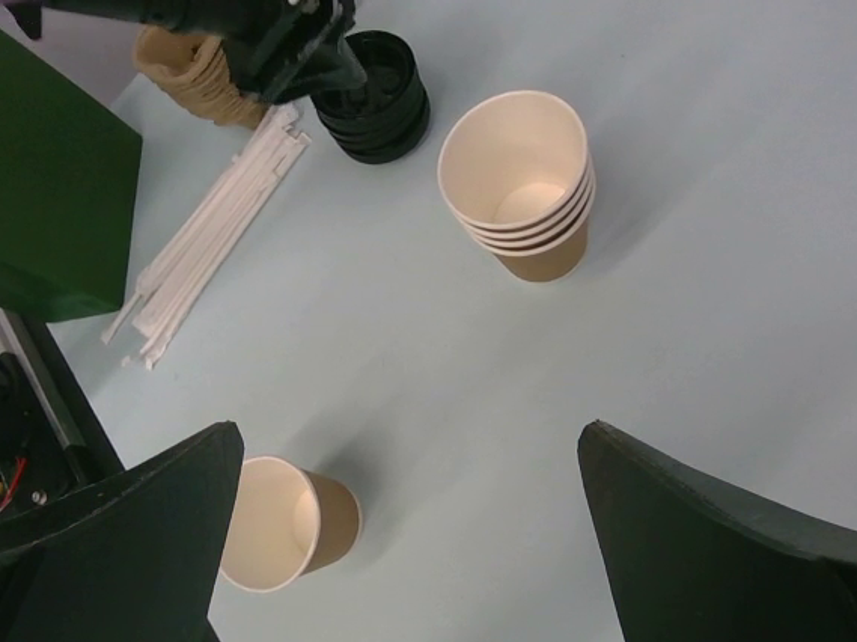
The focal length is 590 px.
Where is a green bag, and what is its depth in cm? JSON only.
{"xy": [15, 181], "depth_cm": 51.0}
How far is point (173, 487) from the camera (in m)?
0.108
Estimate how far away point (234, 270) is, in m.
0.568
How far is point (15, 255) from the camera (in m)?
0.506
